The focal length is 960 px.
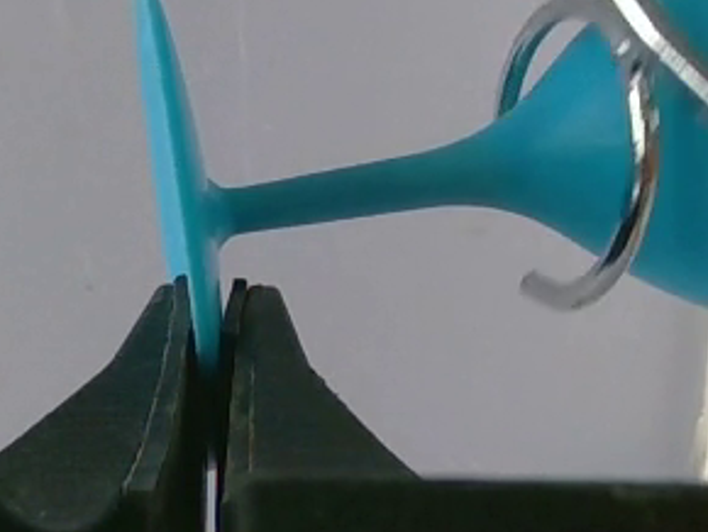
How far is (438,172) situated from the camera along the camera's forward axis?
152 mm

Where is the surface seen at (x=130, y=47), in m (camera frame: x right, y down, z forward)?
(-0.096, -0.094, 0.398)

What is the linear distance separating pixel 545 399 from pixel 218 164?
0.714 ft

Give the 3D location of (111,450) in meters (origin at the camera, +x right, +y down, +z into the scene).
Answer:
(-0.021, 0.016, 0.084)

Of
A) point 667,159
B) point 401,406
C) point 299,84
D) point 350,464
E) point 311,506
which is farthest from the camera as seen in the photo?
point 401,406

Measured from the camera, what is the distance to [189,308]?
0.128 meters

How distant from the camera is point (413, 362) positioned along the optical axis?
489 millimetres

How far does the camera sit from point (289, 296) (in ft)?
1.504

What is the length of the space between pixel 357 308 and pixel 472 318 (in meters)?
0.061

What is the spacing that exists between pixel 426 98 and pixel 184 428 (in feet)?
1.187

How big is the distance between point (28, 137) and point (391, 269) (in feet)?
0.595

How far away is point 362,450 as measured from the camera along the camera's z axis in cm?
8.6

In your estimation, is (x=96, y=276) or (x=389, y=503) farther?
(x=96, y=276)

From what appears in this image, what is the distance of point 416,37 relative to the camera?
1.416 ft

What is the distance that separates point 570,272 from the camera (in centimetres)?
49.7

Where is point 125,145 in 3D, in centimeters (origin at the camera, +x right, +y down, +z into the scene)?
(-10.0, -5.3, 41.1)

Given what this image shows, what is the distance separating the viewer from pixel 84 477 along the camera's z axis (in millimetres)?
77

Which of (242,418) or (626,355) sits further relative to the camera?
(626,355)

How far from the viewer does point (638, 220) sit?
15.0 cm

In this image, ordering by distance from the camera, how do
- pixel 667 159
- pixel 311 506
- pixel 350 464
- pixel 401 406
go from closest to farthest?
pixel 311 506, pixel 350 464, pixel 667 159, pixel 401 406

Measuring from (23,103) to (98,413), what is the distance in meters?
0.332

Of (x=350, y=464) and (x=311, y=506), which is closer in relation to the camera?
(x=311, y=506)
